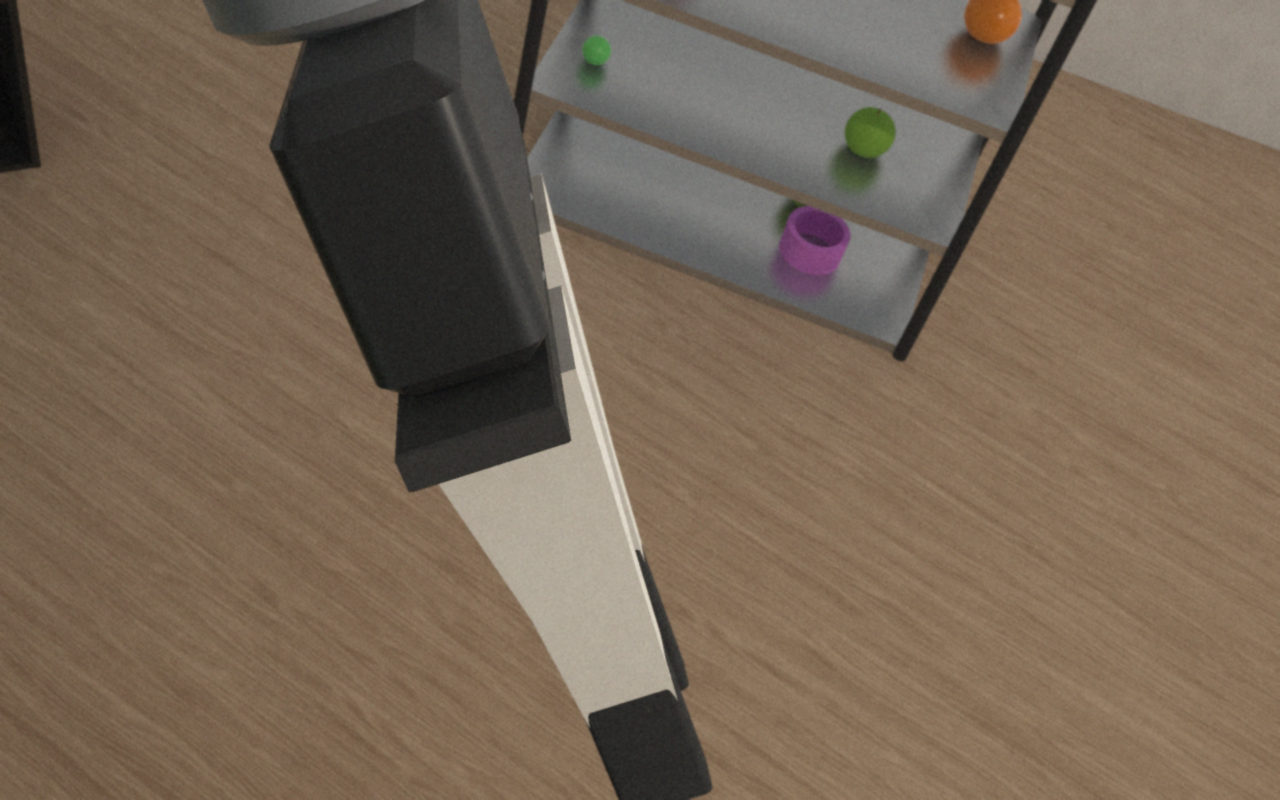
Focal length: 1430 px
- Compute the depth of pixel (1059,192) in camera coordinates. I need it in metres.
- 2.39 meters.
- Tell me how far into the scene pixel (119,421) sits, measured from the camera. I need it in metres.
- Pixel (119,421) sits about 1.72 meters away.
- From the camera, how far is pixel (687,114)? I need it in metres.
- Maybe 1.97 meters.
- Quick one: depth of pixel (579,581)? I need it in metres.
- Roughly 0.24 meters.
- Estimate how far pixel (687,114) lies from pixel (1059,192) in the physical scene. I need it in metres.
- Best guess: 0.76 meters.
